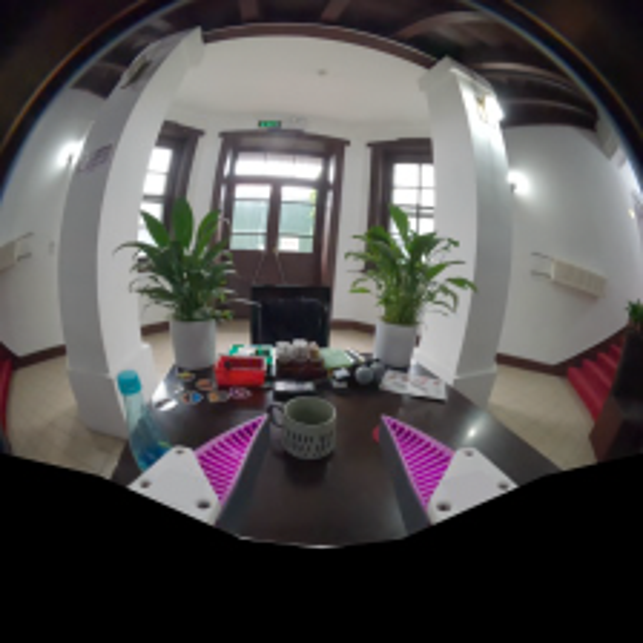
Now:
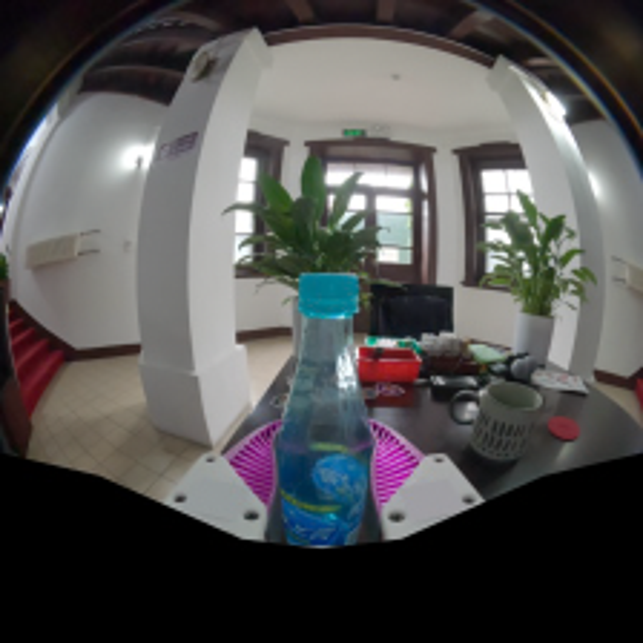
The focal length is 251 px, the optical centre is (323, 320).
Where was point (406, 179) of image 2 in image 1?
[315, 170]
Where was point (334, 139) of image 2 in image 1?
[249, 130]
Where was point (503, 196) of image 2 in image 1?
[414, 190]
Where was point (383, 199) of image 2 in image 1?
[289, 189]
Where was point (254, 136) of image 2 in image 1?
[172, 127]
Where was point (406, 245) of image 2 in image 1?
[308, 234]
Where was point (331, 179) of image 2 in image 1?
[241, 169]
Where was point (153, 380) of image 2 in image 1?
[79, 384]
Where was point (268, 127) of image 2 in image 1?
[187, 118]
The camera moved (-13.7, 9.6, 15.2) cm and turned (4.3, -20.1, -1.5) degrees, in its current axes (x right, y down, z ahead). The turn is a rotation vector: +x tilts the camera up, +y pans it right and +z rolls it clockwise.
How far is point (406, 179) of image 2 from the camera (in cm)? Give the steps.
In image 1: (315, 170)
Lens distortion: too large to triangulate
Estimated depth ~ 328.0 cm
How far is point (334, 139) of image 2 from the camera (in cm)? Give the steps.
In image 1: (249, 130)
Lens distortion: too large to triangulate
Estimated depth ~ 297.7 cm
